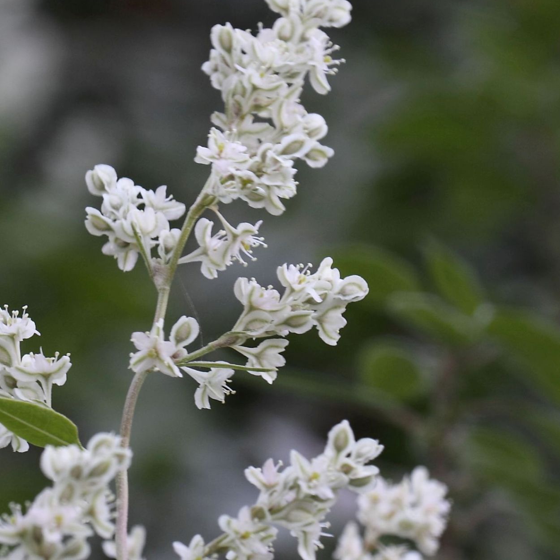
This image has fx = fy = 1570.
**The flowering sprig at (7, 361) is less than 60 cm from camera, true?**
yes

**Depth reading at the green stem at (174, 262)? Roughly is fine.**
It's 25 cm away.

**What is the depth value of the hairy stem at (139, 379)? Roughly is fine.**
24 cm from the camera.

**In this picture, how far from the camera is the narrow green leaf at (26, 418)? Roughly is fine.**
I'd say 24 cm.

